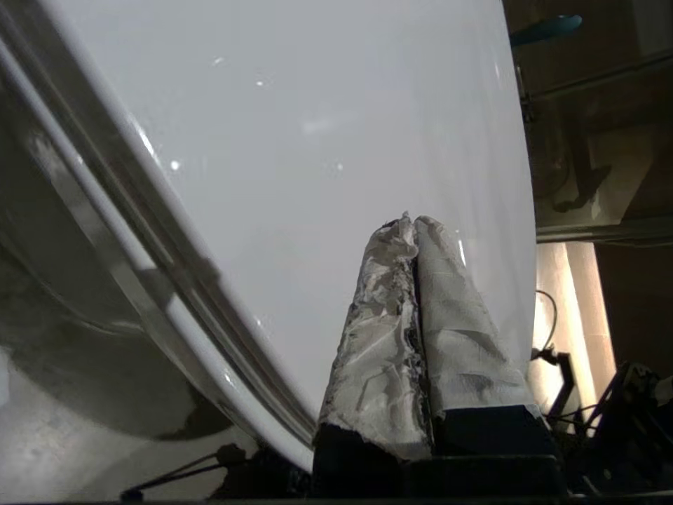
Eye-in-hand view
What's the distance from my viewpoint to the spot at pixel (x=90, y=467)?
=> 58.2 centimetres
Please verify whether the lens is less than 30 centimetres from the spot at pixel (x=639, y=435). (Y/N)
=> N
How far apart, point to point, are the spot at pixel (x=184, y=397) and the spot at pixel (x=639, y=435)?
=> 67.7 centimetres
Give me the depth of the spot at pixel (x=30, y=436).
=> 54.0 centimetres
